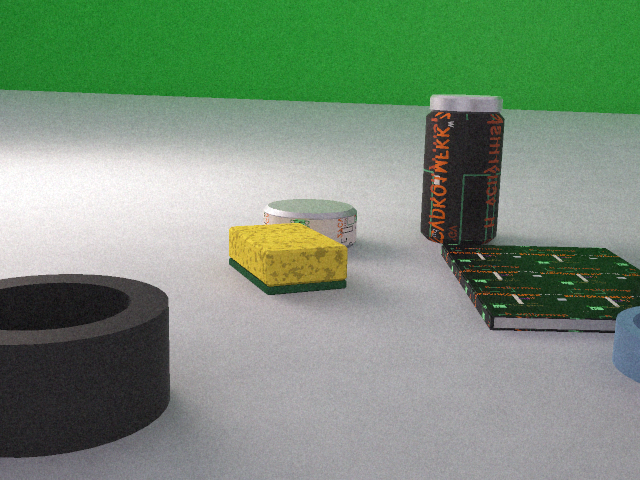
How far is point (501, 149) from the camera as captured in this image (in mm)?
741

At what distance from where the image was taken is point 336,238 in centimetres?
70.1

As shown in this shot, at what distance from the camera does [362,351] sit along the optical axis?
45.9 cm

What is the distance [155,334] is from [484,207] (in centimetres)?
44.5

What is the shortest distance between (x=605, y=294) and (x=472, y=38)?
318.3cm

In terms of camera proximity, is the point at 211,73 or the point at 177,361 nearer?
the point at 177,361

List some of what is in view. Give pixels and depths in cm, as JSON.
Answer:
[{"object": "book", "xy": [545, 286], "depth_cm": 57.3}]

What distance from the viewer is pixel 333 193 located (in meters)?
1.038

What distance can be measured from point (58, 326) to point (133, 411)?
0.088 meters

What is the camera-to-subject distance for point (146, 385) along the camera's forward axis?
0.354 meters

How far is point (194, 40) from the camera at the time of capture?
13.092 feet

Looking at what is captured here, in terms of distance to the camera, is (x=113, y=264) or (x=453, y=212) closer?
(x=113, y=264)

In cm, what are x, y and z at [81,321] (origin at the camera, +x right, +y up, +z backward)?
(-12.2, -4.2, -41.1)

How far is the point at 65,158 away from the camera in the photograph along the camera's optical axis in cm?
134.1

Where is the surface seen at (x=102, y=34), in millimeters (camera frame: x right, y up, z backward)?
(-1118, 1057, -4148)

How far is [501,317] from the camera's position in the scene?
501 millimetres

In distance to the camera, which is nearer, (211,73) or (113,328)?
(113,328)

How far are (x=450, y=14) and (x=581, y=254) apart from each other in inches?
121.60
